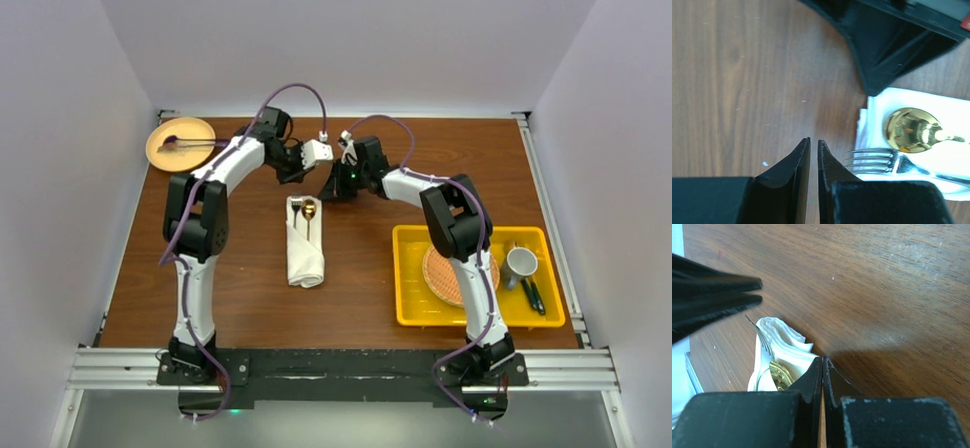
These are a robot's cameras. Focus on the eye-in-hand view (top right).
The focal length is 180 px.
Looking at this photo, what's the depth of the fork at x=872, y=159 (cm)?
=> About 16 centimeters.
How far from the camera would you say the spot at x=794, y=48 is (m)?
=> About 0.18 meters.
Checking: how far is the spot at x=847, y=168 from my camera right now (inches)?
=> I'd estimate 3 inches.
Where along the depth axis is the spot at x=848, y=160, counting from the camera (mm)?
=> I'd estimate 177 millimeters.
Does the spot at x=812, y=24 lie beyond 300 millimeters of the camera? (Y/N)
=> N.
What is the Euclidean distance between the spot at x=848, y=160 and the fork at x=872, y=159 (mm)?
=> It comes to 25 millimeters.
